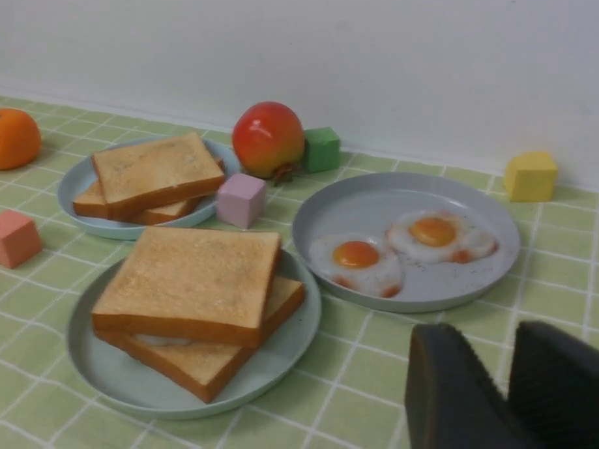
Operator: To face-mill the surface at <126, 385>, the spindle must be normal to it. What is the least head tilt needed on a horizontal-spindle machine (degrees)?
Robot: 85°
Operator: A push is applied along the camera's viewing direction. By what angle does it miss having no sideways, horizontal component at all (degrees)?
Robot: 55°
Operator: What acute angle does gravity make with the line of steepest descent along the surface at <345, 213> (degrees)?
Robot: 86°
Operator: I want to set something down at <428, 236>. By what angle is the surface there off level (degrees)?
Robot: 8°
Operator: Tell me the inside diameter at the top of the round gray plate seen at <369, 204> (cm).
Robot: 18 cm
